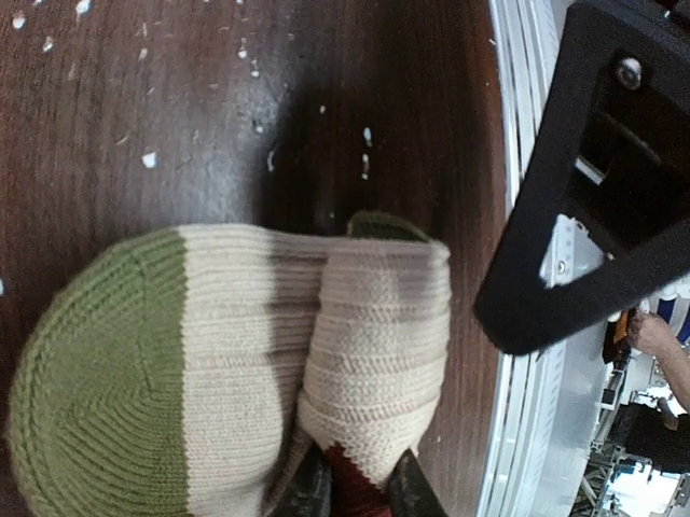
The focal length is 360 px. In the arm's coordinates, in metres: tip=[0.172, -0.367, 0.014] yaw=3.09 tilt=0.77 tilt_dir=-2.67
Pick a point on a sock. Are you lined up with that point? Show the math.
Sock: at (370, 393)
Where the gripper would land if lowered straight down: (328, 437)
Error right in the picture: about -0.009 m (as if seen from straight overhead; perspective puts the point's pixel right of the landing spot)
Error up in the picture: about 0.029 m
Picture right, in the arm's axes = (cos(yaw), sin(yaw)) = (cos(3.09), sin(3.09)) = (-0.999, 0.052)
Picture up, in the arm's axes = (-sin(yaw), cos(yaw)) = (-0.052, -0.999)
Move = error right * picture right + error up * picture up = -0.009 * (-0.999, 0.052) + 0.029 * (-0.052, -0.999) = (0.007, -0.029) m
Target = tip + move = (0.172, -0.367) + (0.007, -0.029) = (0.179, -0.396) m
Distance to move = sqrt(0.007^2 + (-0.029)^2) = 0.030 m
Lined up (within 0.02 m)? 0.030 >= 0.02, so no
